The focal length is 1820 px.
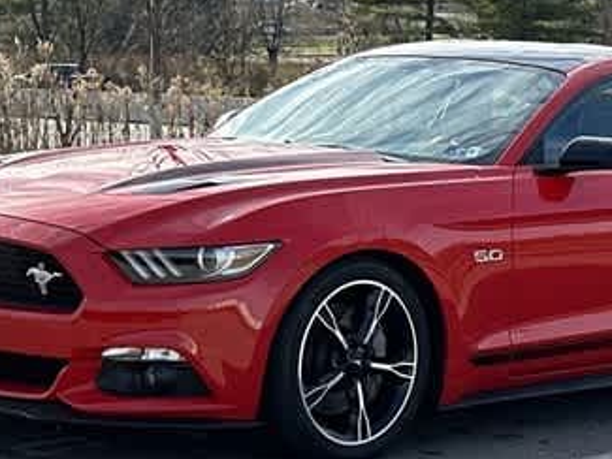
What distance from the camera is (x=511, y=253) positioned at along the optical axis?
263 inches

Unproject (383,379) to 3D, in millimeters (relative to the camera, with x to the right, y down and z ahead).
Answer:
(271, 526, 6397)

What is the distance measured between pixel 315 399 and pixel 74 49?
4826 cm

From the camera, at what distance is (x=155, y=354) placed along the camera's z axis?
593cm

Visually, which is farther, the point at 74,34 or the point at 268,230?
the point at 74,34

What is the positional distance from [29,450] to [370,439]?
1.18m

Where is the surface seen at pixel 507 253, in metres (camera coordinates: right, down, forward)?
(0.74, 0.09, 6.66)

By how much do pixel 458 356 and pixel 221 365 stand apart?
3.33ft

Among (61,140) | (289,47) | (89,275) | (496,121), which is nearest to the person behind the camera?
(89,275)

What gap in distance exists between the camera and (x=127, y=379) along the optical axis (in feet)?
19.5

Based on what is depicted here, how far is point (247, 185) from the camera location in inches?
246

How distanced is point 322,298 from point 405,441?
0.86m

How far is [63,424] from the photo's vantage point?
6570 millimetres

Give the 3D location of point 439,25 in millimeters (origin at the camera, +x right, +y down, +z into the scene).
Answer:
(4661, -7132, 63276)

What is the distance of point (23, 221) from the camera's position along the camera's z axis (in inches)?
241

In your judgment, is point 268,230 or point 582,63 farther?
point 582,63

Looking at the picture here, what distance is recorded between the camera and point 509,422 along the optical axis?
721 cm

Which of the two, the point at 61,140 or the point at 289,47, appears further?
the point at 289,47

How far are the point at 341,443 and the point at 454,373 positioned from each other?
551 millimetres

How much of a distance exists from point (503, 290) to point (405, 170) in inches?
22.5

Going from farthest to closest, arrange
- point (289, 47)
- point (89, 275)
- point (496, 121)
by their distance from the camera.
point (289, 47)
point (496, 121)
point (89, 275)

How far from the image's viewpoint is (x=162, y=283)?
5936 millimetres

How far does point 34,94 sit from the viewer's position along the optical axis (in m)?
16.2
